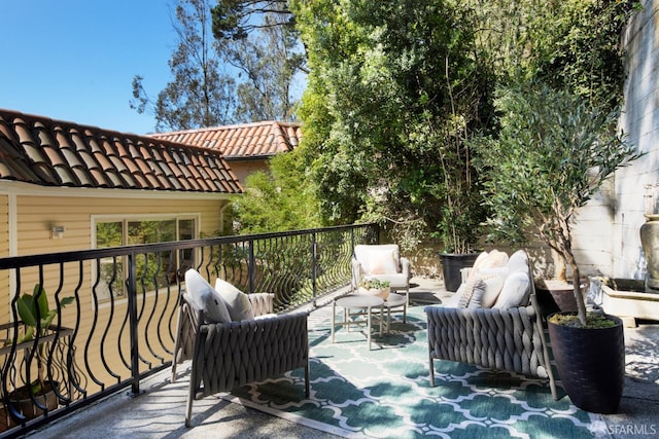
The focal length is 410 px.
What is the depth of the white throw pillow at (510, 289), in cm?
279.7
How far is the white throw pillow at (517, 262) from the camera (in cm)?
365.0
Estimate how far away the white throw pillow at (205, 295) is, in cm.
254.1
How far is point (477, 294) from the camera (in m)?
2.95
